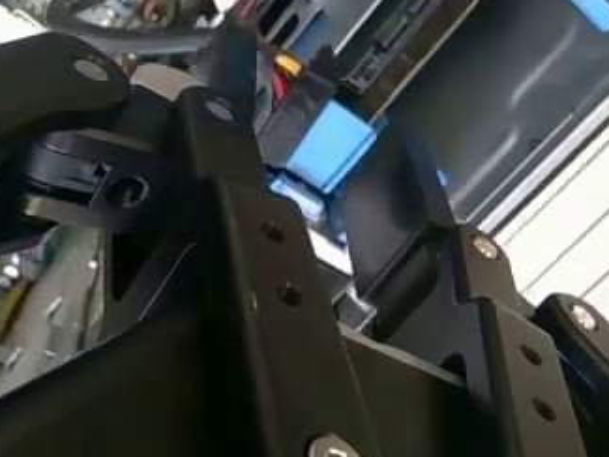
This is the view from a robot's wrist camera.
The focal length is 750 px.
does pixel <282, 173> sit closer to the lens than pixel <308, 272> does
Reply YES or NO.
NO
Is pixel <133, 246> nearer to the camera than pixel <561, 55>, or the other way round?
pixel <133, 246>
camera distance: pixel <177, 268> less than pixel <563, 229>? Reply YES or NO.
YES
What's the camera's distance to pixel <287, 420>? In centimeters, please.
~7.0 cm
